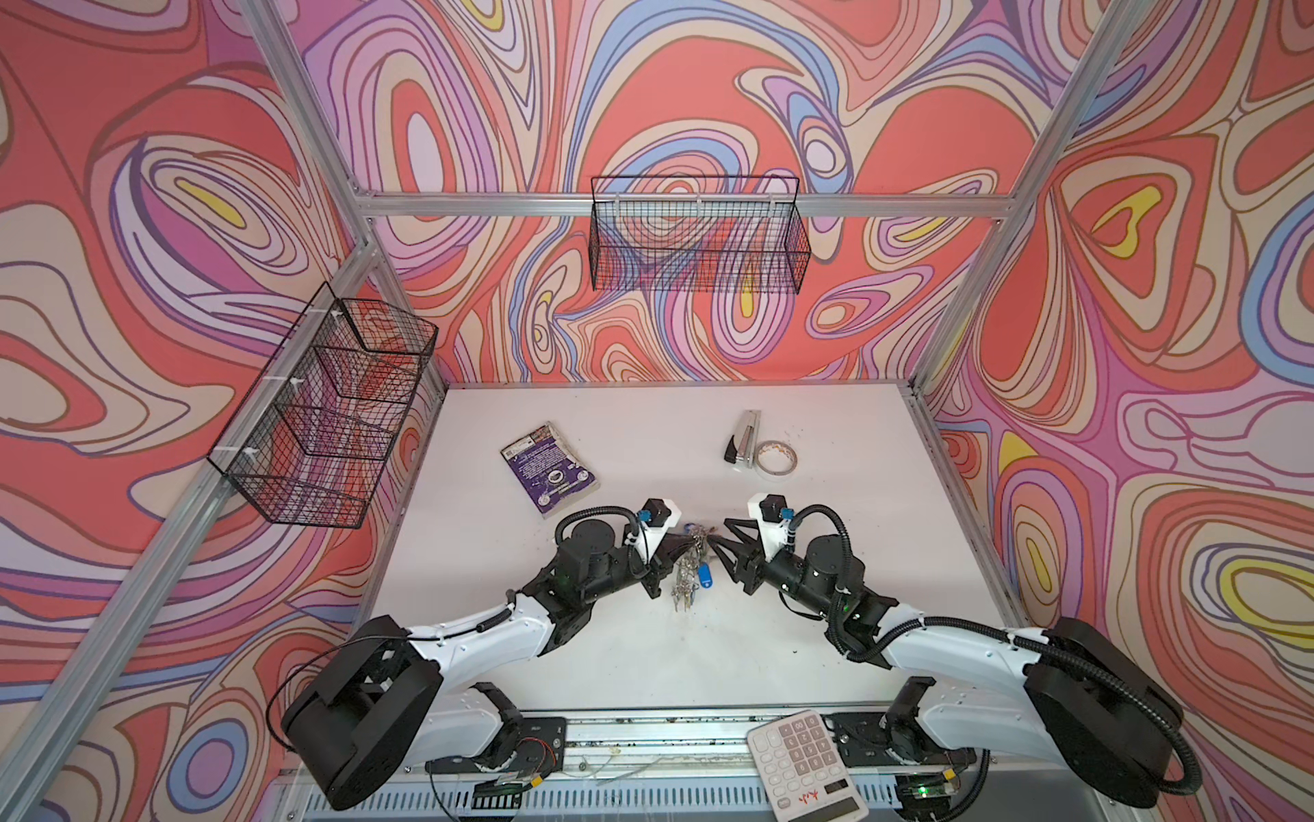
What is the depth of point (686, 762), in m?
0.739
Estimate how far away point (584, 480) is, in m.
1.030
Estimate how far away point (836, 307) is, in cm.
113.7
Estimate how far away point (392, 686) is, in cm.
42.7
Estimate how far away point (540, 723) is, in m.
0.756
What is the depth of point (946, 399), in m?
1.191
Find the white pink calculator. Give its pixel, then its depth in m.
(801, 772), 0.710 m
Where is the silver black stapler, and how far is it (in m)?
(741, 449), 1.091 m
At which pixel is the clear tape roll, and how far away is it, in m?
(775, 457), 1.097 m
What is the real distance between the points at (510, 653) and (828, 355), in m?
0.987
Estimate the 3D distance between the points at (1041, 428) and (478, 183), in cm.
109.8
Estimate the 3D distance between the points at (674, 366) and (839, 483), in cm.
48.0
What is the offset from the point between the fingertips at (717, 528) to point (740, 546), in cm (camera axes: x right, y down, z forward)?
2.6, 1.2, -7.2
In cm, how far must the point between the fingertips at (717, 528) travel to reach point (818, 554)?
19.3
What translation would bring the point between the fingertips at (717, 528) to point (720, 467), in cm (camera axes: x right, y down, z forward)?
4.0, -7.7, 29.2
